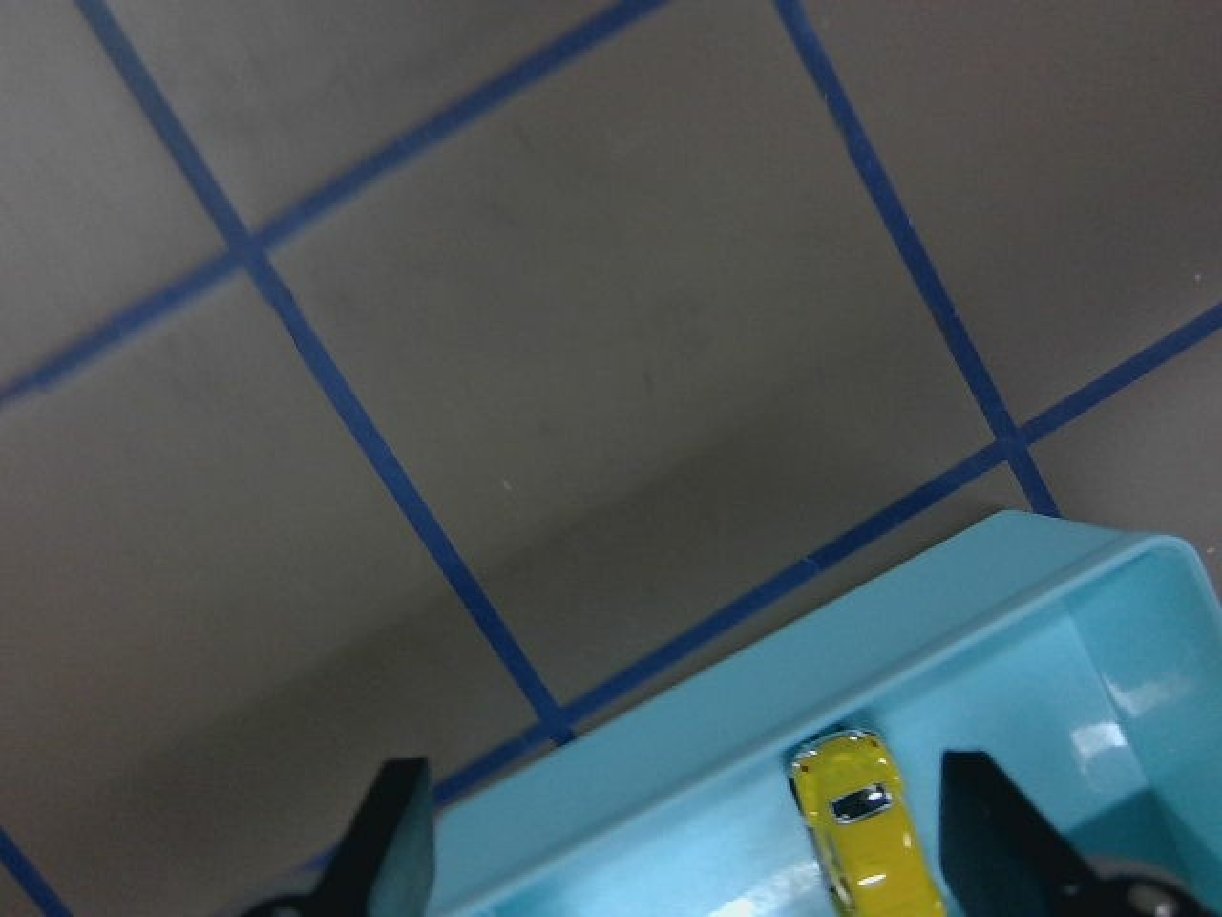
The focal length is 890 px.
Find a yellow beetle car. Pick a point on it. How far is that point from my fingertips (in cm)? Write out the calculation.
Where the fingertips would meet: pixel (680, 778), depth ≈ 16.0 cm
Yellow beetle car: pixel (846, 778), depth ≈ 37.8 cm
Ahead = object depth - fingertip depth = 37.8 - 16.0 = 21.8 cm
Right of the fingertips ≈ 8.7 cm
Down from the fingertips ≈ 7.9 cm
Straight-line distance = √(ahead² + right² + down²) = √(21.8² + 8.7² + 7.9²) = 24.8 cm
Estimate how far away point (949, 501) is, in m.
0.397
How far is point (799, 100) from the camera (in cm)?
36.7
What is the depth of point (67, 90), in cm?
35.1
